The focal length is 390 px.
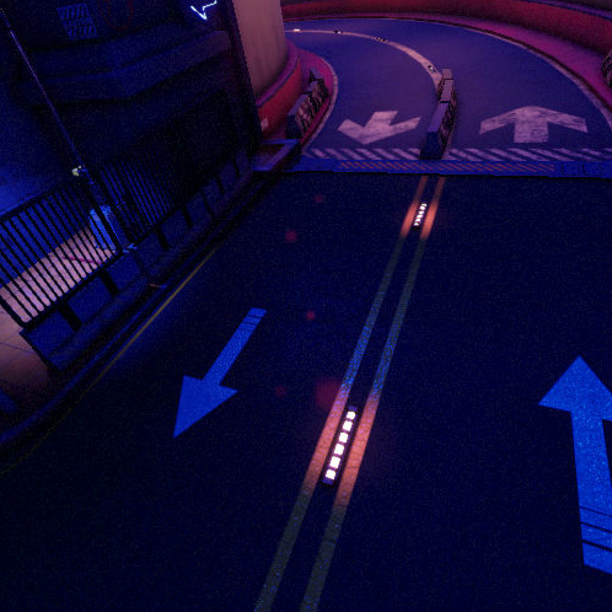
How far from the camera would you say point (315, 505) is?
5251mm

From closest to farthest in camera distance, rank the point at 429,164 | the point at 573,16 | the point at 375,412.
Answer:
the point at 375,412 < the point at 429,164 < the point at 573,16

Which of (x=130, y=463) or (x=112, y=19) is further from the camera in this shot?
(x=112, y=19)

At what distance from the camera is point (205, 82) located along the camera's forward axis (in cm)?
1063

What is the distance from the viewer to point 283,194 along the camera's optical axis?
1167 centimetres

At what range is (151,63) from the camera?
8545 millimetres

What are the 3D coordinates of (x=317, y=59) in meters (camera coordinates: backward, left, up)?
(-24.15, -0.75, 15.79)

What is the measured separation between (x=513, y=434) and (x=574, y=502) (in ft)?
3.10

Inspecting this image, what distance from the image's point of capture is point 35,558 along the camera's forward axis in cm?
533

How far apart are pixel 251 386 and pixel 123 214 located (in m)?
6.43

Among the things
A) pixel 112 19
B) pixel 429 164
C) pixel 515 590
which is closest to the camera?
pixel 515 590

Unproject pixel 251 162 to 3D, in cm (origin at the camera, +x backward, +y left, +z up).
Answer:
(-1336, 190, 501)

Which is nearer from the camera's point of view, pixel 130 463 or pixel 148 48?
pixel 130 463

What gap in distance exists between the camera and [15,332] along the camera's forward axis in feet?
28.1

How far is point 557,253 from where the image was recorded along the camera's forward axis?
7.92 metres

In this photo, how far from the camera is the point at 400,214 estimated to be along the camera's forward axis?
9874mm

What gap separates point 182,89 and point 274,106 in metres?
6.21

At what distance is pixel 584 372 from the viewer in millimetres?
5975

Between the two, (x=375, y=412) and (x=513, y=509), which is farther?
(x=375, y=412)

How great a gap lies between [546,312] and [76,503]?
8.00 metres

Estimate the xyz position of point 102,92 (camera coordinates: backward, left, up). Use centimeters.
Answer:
(-831, 447, 470)

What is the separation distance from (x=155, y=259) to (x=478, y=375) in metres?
7.03

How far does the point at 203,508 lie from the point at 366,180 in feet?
30.9
